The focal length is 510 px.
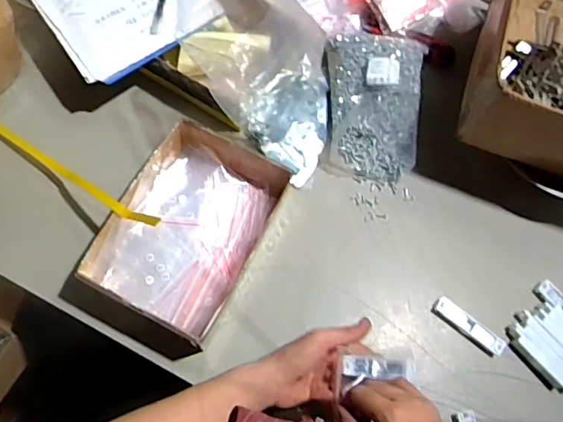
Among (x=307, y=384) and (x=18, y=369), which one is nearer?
(x=307, y=384)

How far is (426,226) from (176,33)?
440 millimetres

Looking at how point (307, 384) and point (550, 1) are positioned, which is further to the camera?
point (550, 1)

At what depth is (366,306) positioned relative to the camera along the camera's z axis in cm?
67.8

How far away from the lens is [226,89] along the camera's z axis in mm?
658

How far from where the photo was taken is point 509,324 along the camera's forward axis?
0.677 metres

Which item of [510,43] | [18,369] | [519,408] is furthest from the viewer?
[18,369]

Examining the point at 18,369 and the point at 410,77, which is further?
the point at 18,369

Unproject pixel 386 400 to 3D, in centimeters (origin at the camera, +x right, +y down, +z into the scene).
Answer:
(9.6, 17.5, 48.0)

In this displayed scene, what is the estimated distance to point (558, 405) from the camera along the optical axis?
64.8 centimetres

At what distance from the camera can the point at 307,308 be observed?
659 millimetres

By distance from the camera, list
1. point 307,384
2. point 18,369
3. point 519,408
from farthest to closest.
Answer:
point 18,369 > point 519,408 > point 307,384

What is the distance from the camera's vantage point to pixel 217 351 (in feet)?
2.104

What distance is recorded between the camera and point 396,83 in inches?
27.52

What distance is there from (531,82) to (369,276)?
339mm

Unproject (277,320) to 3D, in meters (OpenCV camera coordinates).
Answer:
(-0.006, 0.141, 0.659)

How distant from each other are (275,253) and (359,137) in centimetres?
21.7

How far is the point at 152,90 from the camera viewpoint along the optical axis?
761 mm

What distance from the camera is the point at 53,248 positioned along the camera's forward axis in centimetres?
67.5

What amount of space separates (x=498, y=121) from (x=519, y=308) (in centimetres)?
24.7

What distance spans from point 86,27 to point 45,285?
36.1 cm

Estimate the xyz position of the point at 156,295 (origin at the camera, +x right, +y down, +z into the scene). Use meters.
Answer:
(-0.158, 0.106, 0.635)

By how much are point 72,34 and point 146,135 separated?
0.170m
